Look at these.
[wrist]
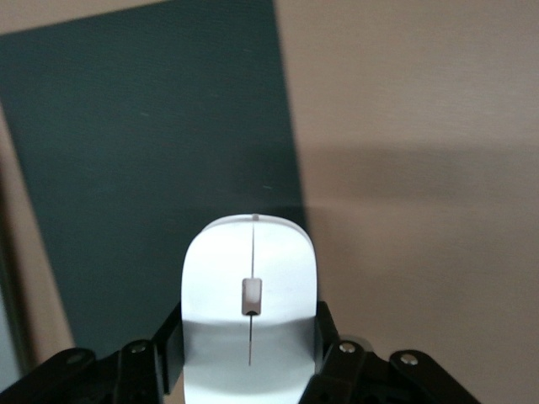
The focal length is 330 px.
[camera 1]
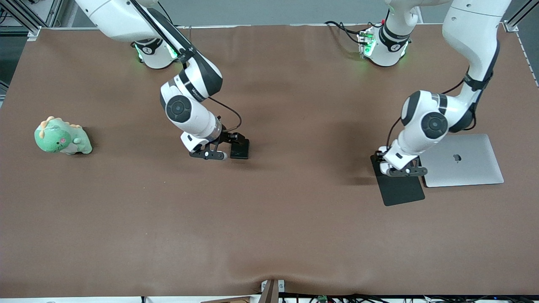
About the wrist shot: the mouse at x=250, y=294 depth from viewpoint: 13.9 cm
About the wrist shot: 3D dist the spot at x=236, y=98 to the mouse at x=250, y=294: 10.5 cm
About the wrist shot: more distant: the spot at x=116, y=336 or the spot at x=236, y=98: the spot at x=116, y=336
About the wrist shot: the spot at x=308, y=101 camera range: 17.8 cm
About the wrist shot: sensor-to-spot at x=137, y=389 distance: 8.6 cm
